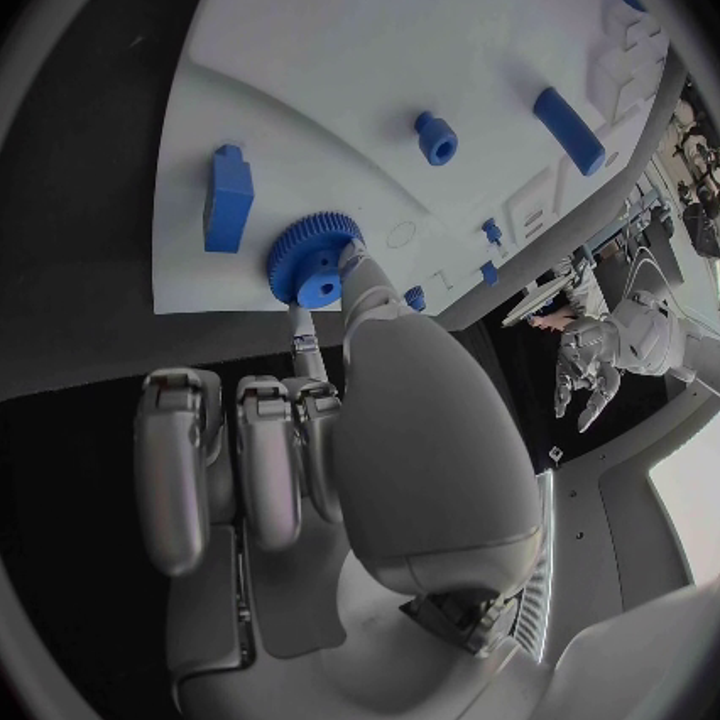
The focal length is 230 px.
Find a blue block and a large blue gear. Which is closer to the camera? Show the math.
Blue block: at (230, 193), depth ≈ 5.3 cm
Large blue gear: at (301, 266), depth ≈ 11.1 cm
Compare the depths: 5.3 < 11.1
Answer: blue block
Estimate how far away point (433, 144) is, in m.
0.064
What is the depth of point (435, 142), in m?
0.064
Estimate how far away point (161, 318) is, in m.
0.114
